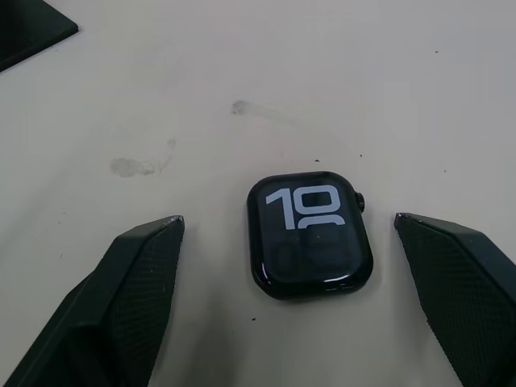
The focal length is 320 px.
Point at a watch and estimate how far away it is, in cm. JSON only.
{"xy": [310, 234], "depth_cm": 9.3}
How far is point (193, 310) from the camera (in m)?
0.091
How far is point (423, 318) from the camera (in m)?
0.088
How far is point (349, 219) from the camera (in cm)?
9.5
